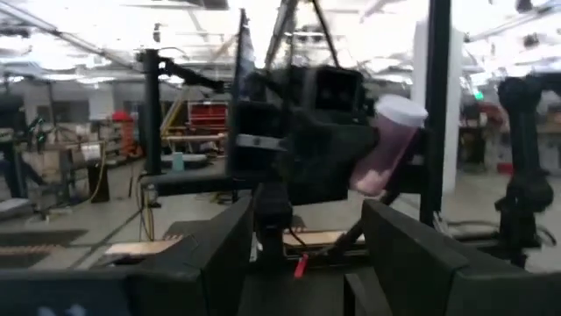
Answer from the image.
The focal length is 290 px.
Compared with the fingertips, the pink bottle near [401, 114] sits off to the side by six centimetres to the right.
In camera coordinates, the pink bottle has a depth of sixteen centimetres.
